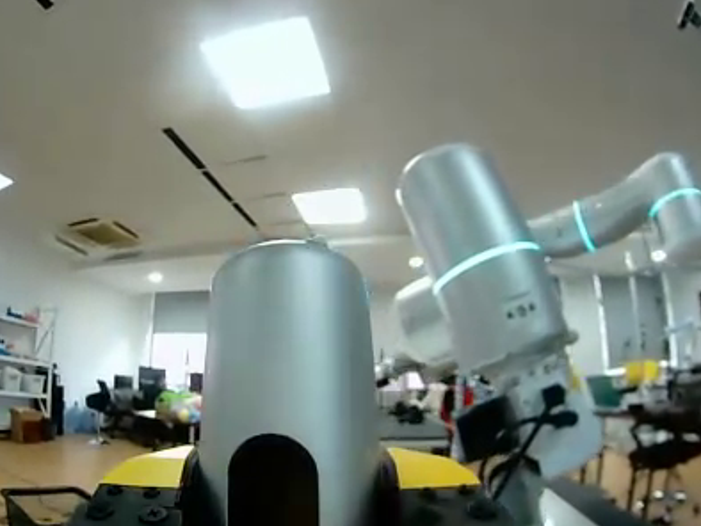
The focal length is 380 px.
Quick check: how far is the spot at x=132, y=326 from the spot at x=162, y=68? Give it in m.

4.71

Quick check: how far is the spot at x=577, y=183 from the spot at x=410, y=130? Give it in m.

1.83

Quick check: how far is the spot at x=191, y=253 from the spot at x=337, y=194? Give it in m.

2.14

Depth estimate for the spot at x=162, y=68, please. Give it in m.

1.79

For this photo, is the spot at x=191, y=253 or the spot at x=577, y=183 closer to the camera?

spot at x=577, y=183

Between the spot at x=132, y=326 and the spot at x=337, y=194, what's closest to the camera?

spot at x=337, y=194

